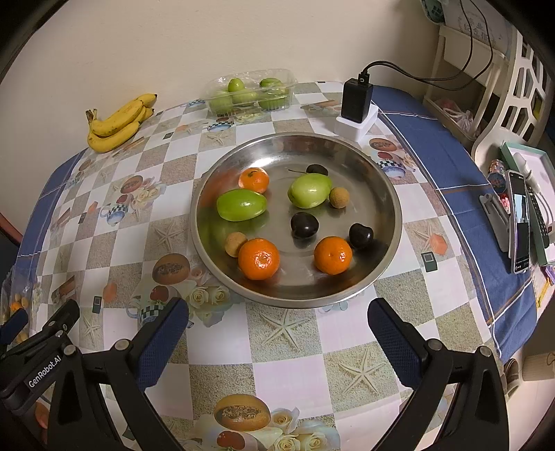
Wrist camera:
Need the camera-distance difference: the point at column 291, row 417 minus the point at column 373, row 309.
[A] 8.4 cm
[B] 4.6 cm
[B] 4.6 cm
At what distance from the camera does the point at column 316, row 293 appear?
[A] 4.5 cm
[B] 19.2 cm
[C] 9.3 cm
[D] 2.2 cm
[B] 19.2 cm
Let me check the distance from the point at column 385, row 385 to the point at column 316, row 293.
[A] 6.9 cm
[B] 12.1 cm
[B] 12.1 cm
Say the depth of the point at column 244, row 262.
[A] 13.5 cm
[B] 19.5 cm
[B] 19.5 cm
